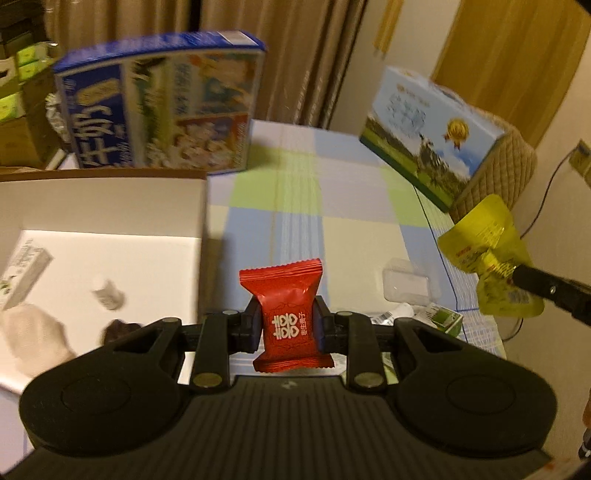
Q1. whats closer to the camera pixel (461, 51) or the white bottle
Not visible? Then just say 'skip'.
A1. white bottle

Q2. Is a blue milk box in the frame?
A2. Yes.

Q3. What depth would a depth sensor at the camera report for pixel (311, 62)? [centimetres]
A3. 117.1

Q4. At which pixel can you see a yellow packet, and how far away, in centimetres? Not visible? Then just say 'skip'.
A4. (488, 244), 18.1 centimeters

